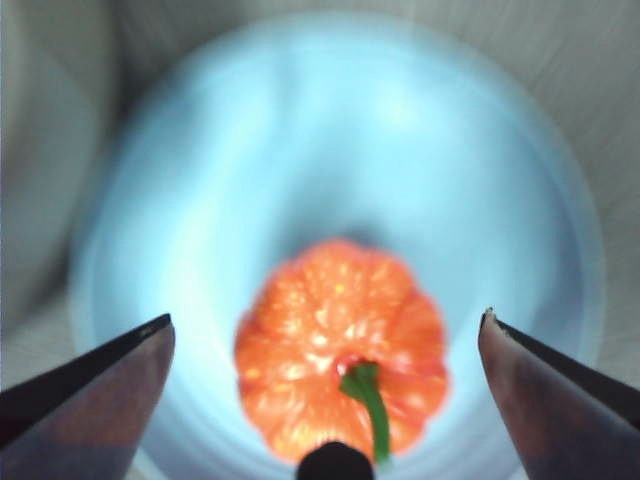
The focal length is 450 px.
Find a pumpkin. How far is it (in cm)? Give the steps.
Location: (343, 349)
Edges: (235, 361), (445, 342)
Span in the image = √((445 − 235)² + (361 − 342)²) = 211 px
Actual span ≈ 6.9 cm
Distance from the camera = focal length × actual span ÷ span in the image = 450 × 6.9 ÷ 211 = 14.7 cm
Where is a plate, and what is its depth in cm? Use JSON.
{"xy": [330, 151], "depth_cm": 20.3}
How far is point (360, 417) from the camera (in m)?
0.146
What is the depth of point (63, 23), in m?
0.134
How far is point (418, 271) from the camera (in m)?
0.202
